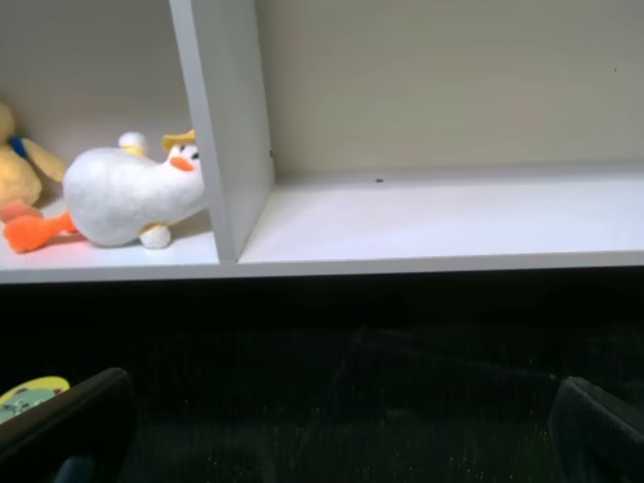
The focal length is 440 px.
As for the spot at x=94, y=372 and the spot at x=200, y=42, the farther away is the spot at x=94, y=372.
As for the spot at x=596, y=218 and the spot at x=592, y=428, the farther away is the spot at x=596, y=218.
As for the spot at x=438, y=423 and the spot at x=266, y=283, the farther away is the spot at x=266, y=283.
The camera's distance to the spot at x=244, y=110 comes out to 14.1 inches.
